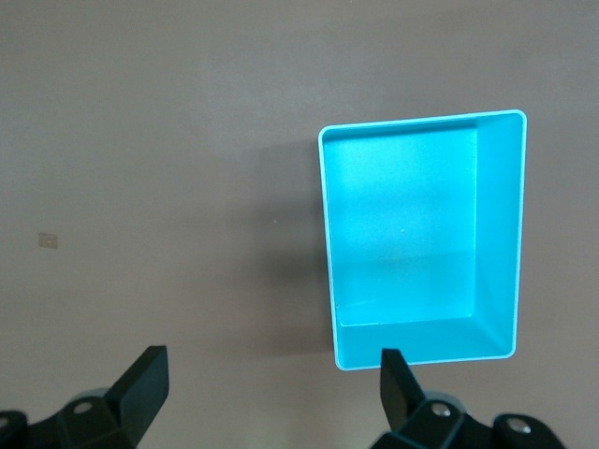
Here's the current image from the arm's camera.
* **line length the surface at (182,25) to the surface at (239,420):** 0.626 meters.
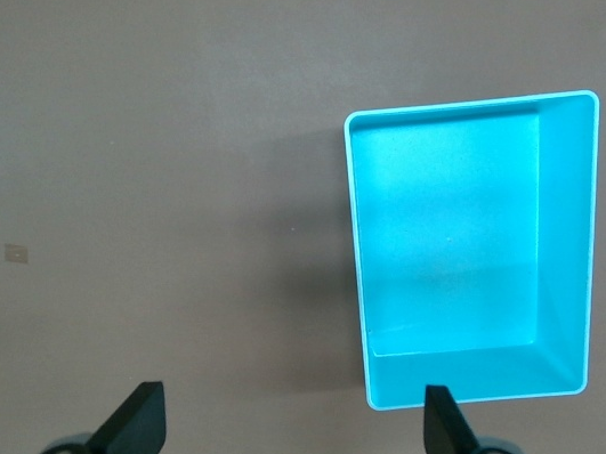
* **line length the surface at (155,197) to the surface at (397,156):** 0.297 meters.
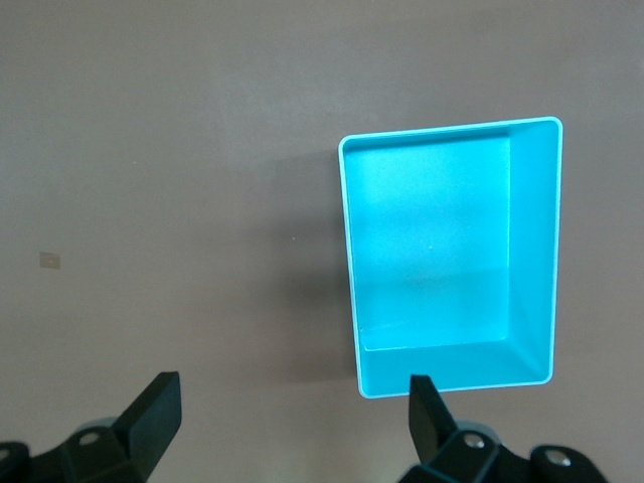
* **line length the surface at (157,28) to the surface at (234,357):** 0.462 meters.
